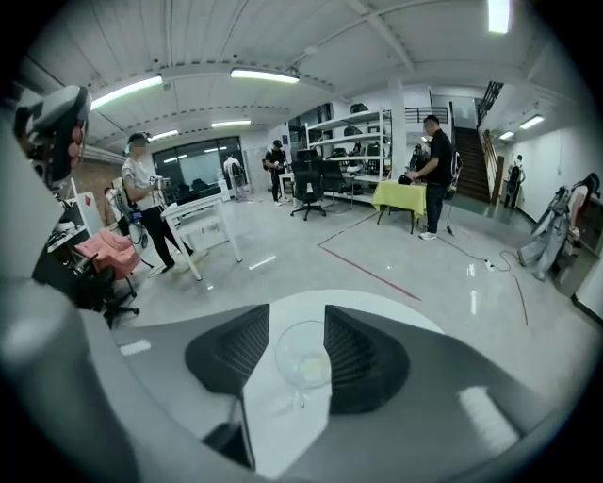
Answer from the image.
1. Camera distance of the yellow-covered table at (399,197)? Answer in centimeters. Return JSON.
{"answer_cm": 165.8}
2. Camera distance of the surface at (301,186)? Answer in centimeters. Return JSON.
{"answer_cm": 226.9}
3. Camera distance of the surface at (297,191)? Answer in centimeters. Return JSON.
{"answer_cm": 233.5}
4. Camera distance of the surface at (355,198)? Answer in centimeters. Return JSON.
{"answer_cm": 295.5}
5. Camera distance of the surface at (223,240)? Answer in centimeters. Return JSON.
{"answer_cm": 208.5}
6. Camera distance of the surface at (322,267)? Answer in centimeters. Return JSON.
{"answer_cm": 138.5}
